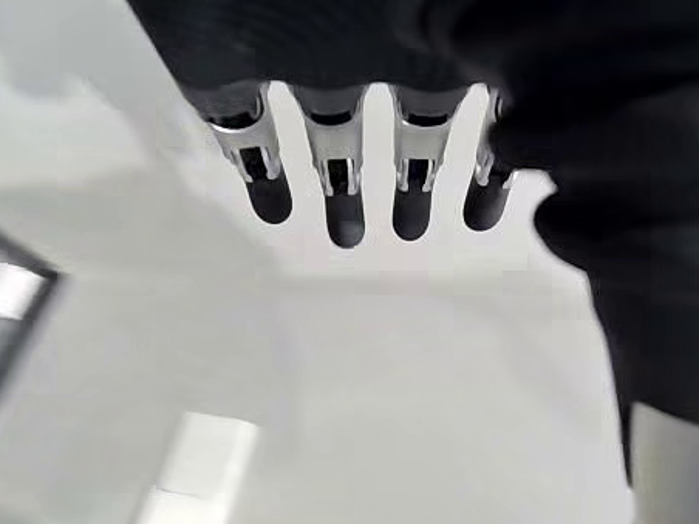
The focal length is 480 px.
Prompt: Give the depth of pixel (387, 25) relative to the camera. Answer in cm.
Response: 6.9 centimetres

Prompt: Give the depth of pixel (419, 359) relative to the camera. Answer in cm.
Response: 45.0 centimetres

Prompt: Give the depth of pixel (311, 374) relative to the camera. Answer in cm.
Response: 47.5 centimetres

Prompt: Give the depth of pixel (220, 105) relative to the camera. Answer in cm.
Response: 10.9 centimetres

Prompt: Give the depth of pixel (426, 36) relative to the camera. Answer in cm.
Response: 6.5 centimetres

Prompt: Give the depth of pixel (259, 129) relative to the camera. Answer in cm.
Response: 12.8 centimetres

